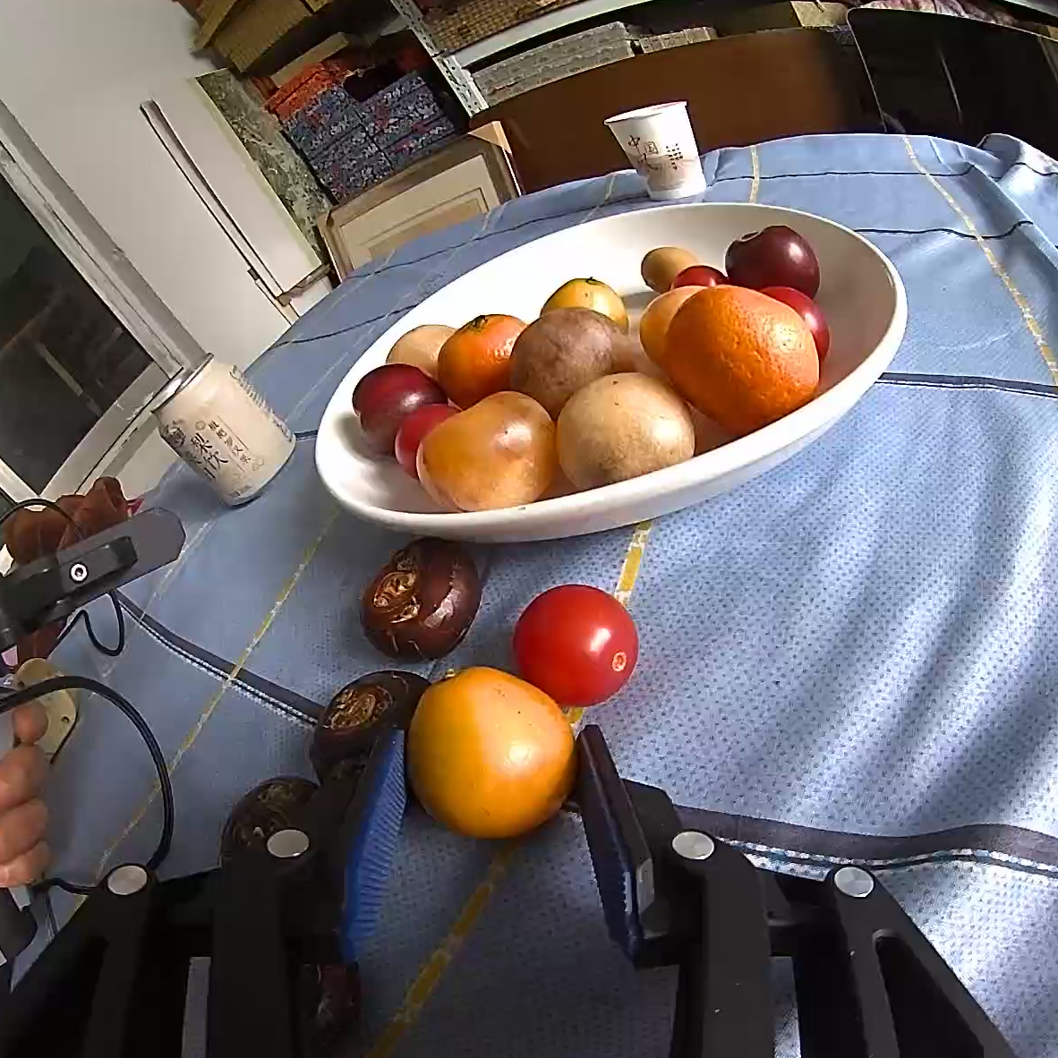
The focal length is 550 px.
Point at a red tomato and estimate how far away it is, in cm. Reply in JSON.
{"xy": [576, 643], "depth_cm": 12.5}
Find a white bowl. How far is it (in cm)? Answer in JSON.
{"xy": [865, 303], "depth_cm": 14.5}
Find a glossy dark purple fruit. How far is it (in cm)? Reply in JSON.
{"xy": [775, 255], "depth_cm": 16.3}
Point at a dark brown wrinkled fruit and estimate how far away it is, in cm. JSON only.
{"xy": [417, 607], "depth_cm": 16.4}
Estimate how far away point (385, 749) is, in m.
0.110
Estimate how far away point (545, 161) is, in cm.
99.9
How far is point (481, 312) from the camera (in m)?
0.293
